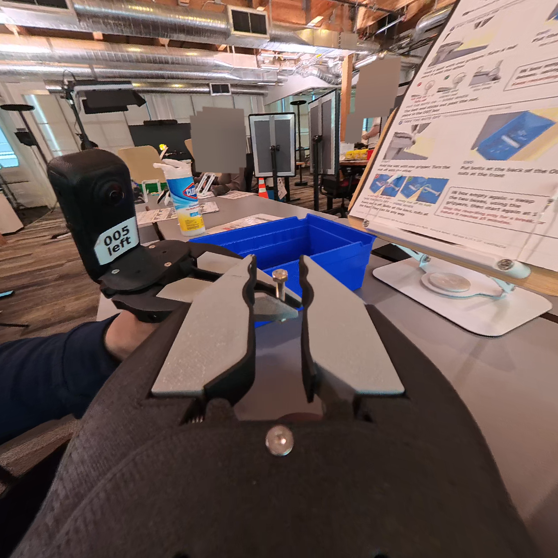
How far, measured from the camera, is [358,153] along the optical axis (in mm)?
2938

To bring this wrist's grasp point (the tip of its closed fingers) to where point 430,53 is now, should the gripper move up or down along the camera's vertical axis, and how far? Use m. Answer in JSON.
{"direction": "up", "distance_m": 0.349}

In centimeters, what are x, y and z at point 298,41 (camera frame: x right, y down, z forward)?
(35.3, -433.4, 427.6)

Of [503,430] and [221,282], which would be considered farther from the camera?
[503,430]

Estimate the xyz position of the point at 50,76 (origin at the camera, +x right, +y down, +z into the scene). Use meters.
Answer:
(-4.523, -4.005, 4.632)

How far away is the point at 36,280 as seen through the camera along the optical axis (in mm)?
2484

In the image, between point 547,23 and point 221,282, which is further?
point 547,23

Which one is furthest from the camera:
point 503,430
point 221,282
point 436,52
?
point 436,52

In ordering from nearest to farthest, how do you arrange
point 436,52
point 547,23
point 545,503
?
point 545,503 < point 547,23 < point 436,52

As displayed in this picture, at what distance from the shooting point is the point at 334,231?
1.570ft

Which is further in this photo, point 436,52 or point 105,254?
point 436,52

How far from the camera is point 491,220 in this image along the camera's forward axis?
0.888 ft

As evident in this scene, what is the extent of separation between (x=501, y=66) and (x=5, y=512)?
0.871 m

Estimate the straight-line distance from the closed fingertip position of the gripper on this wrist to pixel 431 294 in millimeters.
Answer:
363

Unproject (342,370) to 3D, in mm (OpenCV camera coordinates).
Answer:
(19, 27, 69)

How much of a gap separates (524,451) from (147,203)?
1.805 meters

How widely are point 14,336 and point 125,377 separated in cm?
245.6

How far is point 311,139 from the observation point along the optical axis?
116.3 centimetres

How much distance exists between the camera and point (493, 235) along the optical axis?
0.265 m

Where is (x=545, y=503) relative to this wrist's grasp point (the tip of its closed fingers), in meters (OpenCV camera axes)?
(0.196, 0.179, 0.019)

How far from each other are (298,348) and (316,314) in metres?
0.250

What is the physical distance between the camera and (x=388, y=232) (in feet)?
1.161

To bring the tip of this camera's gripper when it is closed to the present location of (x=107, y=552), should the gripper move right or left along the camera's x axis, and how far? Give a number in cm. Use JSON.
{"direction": "left", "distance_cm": 2.6}

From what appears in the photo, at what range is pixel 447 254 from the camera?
289 mm

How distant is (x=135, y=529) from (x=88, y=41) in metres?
7.160

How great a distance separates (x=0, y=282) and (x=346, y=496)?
12.810 ft

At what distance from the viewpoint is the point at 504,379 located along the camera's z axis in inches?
10.22
